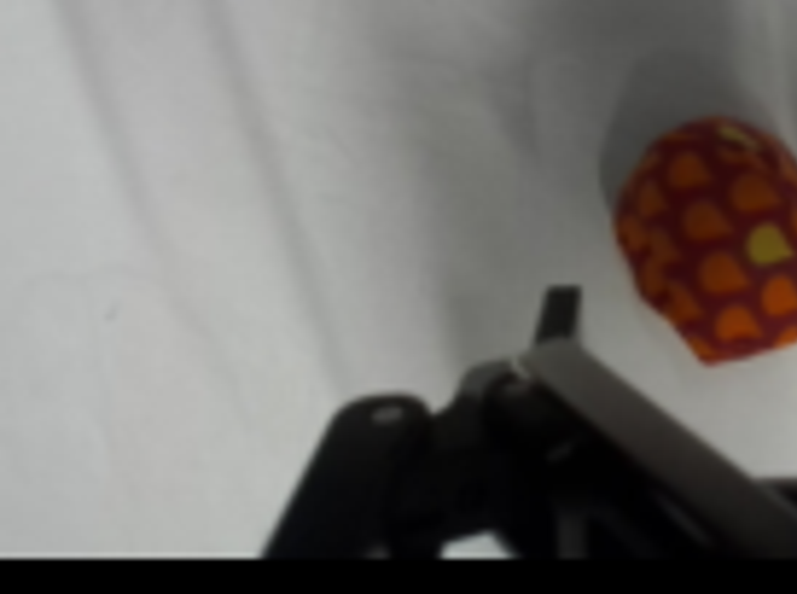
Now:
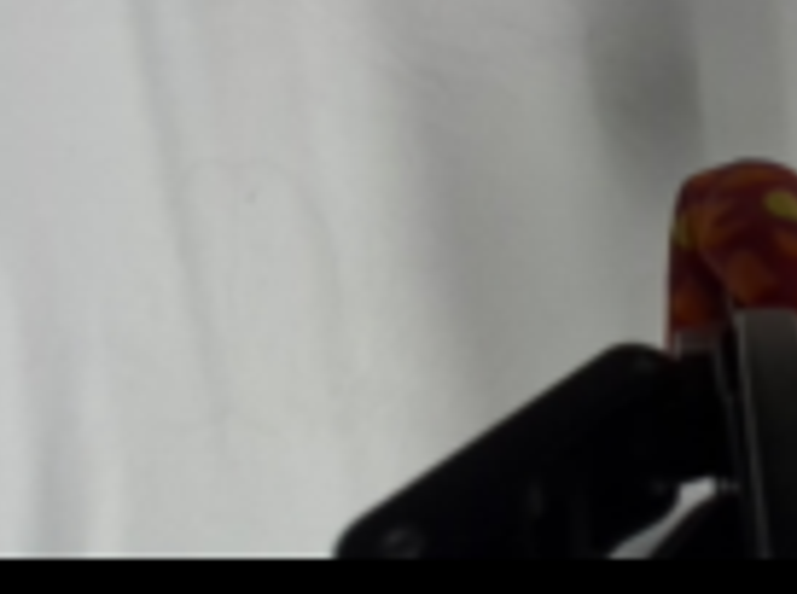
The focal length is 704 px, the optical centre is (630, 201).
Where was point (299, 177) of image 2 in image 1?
[174, 284]
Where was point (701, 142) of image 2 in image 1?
hidden
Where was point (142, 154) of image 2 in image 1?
out of view
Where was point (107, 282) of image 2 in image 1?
out of view
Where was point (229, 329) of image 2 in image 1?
[122, 474]
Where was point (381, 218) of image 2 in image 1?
[289, 323]
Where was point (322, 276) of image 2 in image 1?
[227, 401]
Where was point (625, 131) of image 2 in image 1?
[595, 180]
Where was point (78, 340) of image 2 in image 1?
out of view
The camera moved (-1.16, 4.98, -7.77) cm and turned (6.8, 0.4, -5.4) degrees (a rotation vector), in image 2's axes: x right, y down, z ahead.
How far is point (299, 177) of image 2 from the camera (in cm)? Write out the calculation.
Same point in image 1: (174, 284)
Lens distortion: small
Corrected for the turn = (174, 284) rotated by (-6.8, -0.4, 5.4) degrees = (149, 326)
Disparity in x = 149 - 299 = -150 px
Pixels from centre = 149 - 630 = -481 px
Depth = (focal length · move right - pixels from centre · move ahead) / disparity = (704 · (-1.16) - (-481) · (-7.77)) / (-150) = (-816.64 - 3737.37) / (-150) = -4554.01 / (-150) = 30.4 cm
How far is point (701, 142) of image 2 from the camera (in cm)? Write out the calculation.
Same point in image 1: hidden, so can't triangulate
Estimated depth ≈ 30.7 cm
